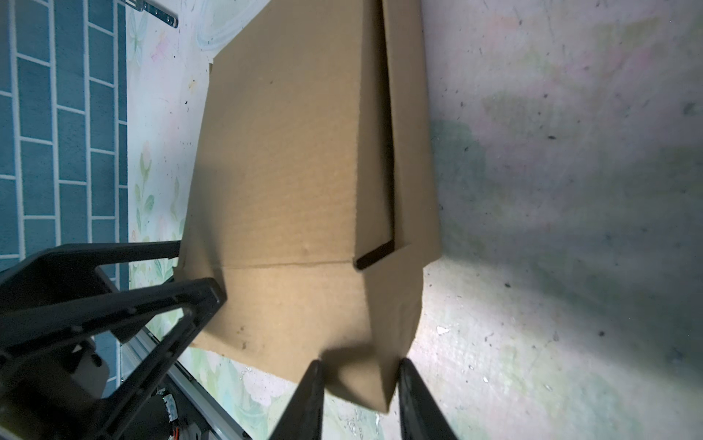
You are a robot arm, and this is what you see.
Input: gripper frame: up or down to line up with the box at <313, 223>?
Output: Shift up.
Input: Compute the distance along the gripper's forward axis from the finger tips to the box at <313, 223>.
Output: Something like 1.0 inches.
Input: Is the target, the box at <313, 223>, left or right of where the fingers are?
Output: Left.
